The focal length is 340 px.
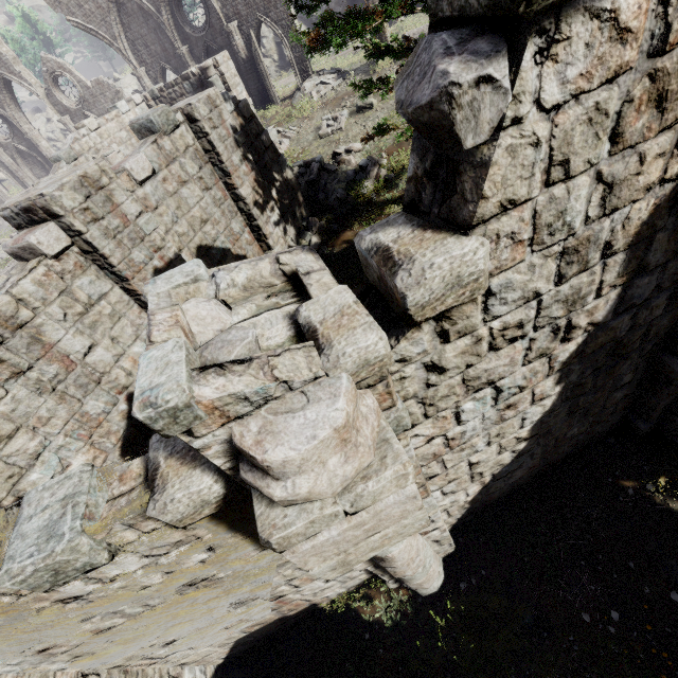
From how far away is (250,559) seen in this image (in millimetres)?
3984

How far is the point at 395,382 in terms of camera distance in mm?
2840

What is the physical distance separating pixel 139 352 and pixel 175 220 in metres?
3.03

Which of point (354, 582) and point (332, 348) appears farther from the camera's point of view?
point (354, 582)

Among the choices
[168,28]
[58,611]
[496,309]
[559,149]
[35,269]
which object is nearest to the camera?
[559,149]

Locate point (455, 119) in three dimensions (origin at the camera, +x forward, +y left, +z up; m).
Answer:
(1.73, -0.59, 1.12)

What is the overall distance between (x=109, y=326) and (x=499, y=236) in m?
6.47

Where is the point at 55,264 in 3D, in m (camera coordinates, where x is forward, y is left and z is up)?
(5.35, 4.47, 1.18)

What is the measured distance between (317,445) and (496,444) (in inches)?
139

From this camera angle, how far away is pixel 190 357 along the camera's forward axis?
78.8 inches

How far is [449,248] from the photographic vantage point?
2.15 meters

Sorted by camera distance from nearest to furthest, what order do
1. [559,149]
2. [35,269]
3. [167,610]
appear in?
[559,149] → [167,610] → [35,269]

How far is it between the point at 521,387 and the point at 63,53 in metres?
79.7

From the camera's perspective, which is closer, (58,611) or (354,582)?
(58,611)

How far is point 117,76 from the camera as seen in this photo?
39375mm

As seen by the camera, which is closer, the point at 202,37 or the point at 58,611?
the point at 58,611

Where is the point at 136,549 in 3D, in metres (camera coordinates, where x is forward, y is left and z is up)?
(3.01, 1.80, -1.87)

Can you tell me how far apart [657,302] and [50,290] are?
8.11 m

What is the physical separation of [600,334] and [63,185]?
294 inches

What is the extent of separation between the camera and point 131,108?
17.0m

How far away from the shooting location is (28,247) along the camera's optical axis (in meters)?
5.13

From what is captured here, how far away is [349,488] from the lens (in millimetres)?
2027

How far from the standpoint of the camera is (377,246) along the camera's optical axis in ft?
7.82
